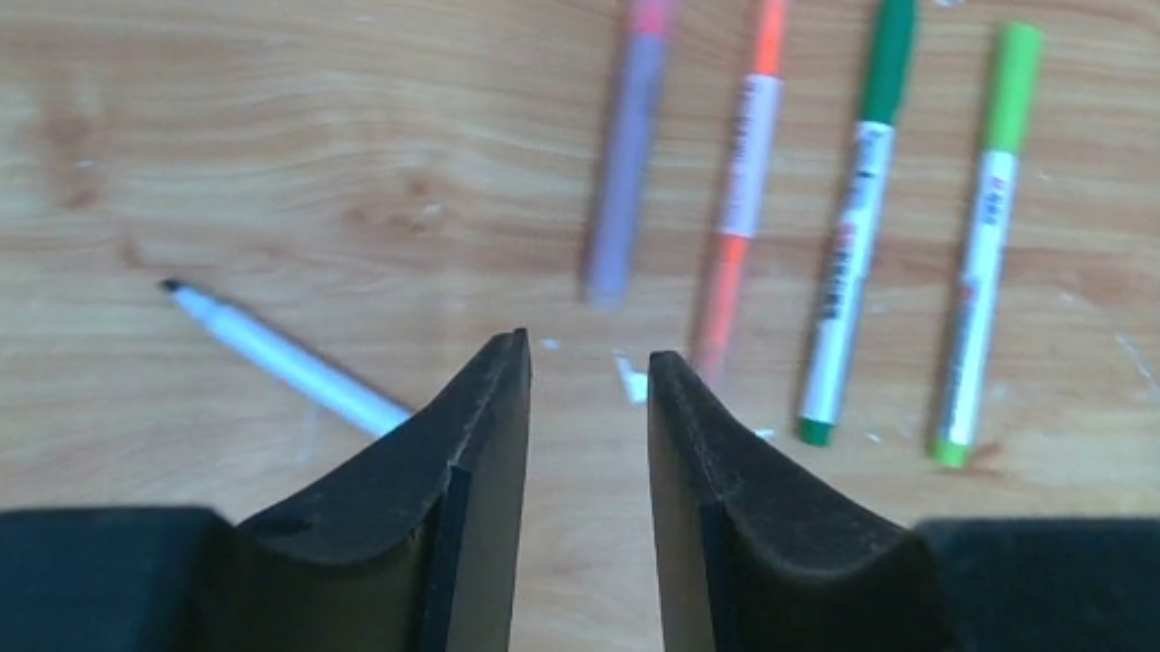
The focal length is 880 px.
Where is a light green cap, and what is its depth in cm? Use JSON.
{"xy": [1017, 61], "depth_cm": 27.7}
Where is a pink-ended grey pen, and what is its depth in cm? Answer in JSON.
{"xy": [653, 12], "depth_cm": 25.3}
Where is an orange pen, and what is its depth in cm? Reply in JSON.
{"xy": [763, 84], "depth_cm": 26.0}
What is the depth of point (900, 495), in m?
0.276
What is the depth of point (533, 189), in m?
0.255
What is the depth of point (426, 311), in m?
0.248
